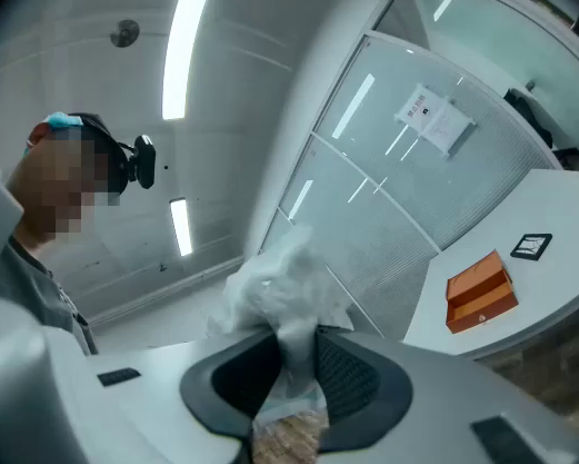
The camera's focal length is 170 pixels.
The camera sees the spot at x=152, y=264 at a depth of 310 cm.
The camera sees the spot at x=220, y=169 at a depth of 276 cm.
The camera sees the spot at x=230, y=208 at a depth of 347 cm.
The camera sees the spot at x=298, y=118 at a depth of 165 cm.
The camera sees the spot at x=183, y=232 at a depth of 217 cm.
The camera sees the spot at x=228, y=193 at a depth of 318 cm.
